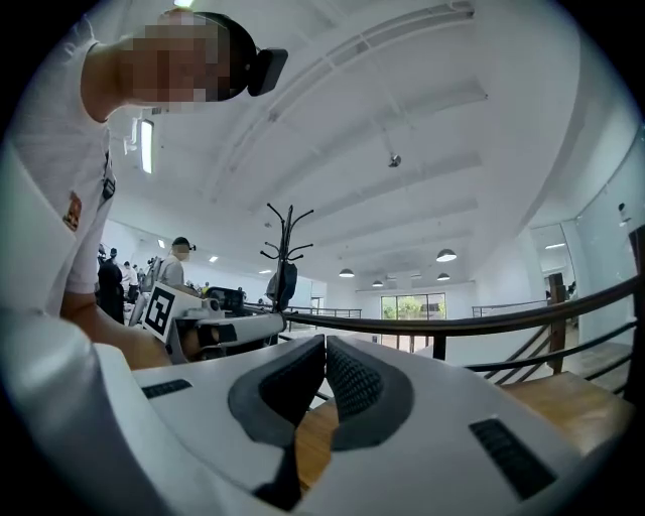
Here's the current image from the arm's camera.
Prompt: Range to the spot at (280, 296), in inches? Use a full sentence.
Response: Along the camera's viewing axis, the spot at (280, 296) is 37.1 in out.

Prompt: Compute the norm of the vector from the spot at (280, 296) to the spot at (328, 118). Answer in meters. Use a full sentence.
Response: The distance of the spot at (280, 296) from the spot at (328, 118) is about 3.129 m.

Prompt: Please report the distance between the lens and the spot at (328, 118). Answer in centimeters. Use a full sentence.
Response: The camera sees the spot at (328, 118) at a depth of 219.8 cm.

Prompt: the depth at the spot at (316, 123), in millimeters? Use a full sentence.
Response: The z-distance from the camera to the spot at (316, 123) is 2299 mm.

